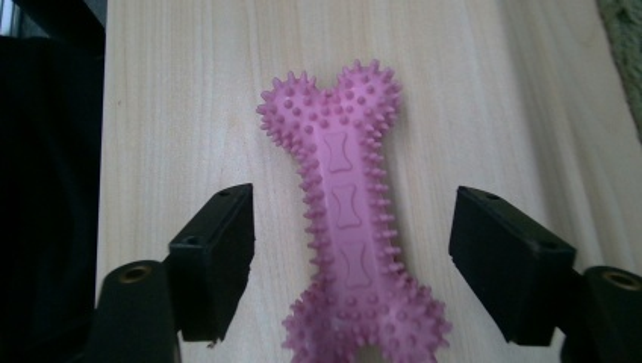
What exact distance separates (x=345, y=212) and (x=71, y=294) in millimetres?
199

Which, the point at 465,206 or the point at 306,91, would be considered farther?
the point at 306,91

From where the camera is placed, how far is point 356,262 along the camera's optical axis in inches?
4.48

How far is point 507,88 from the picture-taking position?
0.149 m

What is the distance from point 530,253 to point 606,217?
10.0 cm

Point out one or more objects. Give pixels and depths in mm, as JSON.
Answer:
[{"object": "pink spiked rubber bone", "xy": [344, 220], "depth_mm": 118}]

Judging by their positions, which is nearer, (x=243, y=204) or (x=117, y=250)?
(x=243, y=204)

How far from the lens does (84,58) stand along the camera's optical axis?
0.898 feet

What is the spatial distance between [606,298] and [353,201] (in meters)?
0.074

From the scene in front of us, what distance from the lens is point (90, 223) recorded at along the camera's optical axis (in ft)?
0.724

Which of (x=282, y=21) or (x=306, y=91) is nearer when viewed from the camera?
(x=306, y=91)

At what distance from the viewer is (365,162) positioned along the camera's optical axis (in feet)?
0.405

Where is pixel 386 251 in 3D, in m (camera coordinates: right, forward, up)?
(0.024, 0.116, -0.024)

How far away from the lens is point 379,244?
0.116m

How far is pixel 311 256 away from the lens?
0.470 ft

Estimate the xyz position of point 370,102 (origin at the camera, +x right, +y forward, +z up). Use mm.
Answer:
(19, 127, 31)

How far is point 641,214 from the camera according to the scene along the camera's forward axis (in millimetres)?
132

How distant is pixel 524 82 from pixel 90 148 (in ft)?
0.916
